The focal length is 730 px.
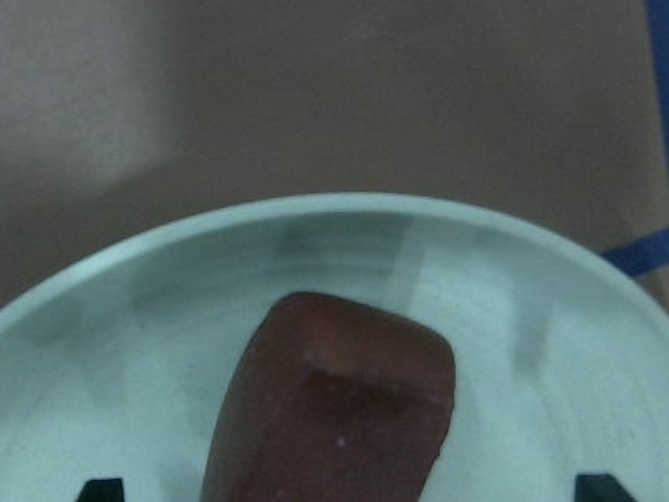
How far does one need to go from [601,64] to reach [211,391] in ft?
0.36

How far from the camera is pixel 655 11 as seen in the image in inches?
6.18

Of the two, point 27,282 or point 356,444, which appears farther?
point 27,282

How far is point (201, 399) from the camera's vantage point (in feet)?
0.54

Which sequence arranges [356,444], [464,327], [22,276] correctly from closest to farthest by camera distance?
1. [356,444]
2. [22,276]
3. [464,327]

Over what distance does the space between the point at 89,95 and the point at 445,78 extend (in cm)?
7.2

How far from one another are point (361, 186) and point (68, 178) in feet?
0.20

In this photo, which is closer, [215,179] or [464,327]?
[215,179]

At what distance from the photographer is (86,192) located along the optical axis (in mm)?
144

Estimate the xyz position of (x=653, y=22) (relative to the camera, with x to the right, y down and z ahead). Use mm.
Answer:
(68, -48, 158)

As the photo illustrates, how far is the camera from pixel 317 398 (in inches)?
4.88

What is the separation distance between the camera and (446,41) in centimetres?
15.0

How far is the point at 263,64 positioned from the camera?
0.14 meters

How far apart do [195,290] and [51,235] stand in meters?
0.03

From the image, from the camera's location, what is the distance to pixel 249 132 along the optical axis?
14.7 cm

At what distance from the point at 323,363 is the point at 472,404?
0.07 m

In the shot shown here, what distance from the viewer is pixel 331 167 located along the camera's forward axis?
154mm

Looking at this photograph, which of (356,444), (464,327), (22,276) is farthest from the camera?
(464,327)

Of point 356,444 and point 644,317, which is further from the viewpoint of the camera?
point 644,317

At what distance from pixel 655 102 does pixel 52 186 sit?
13.0cm

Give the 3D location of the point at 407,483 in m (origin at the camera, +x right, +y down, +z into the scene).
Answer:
(0.013, 0.041, 0.131)

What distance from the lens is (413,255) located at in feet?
0.51

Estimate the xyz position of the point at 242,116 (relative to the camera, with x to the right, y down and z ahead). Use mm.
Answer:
(-18, -27, 146)
